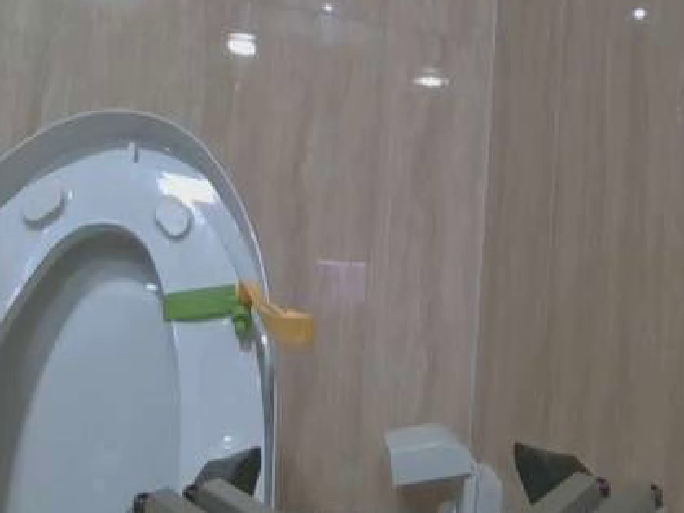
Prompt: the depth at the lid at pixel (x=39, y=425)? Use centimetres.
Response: 54.9 cm

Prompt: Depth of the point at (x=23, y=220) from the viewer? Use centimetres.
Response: 54.9 cm

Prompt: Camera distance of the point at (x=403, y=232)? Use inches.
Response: 32.4 in

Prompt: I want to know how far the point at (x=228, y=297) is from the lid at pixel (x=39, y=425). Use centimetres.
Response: 22.7 cm

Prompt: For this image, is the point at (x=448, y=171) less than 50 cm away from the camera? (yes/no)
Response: no

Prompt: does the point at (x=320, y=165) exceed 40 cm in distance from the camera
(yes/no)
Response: yes

